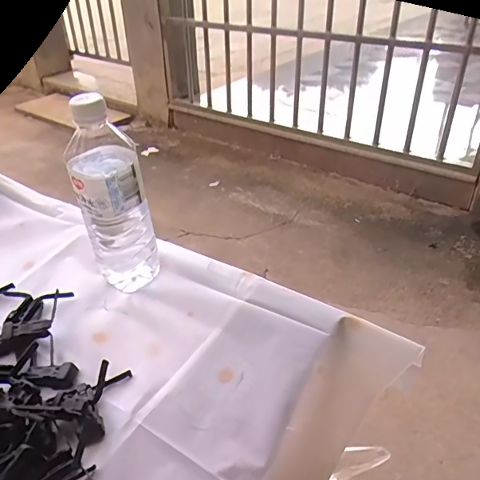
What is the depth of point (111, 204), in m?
0.44
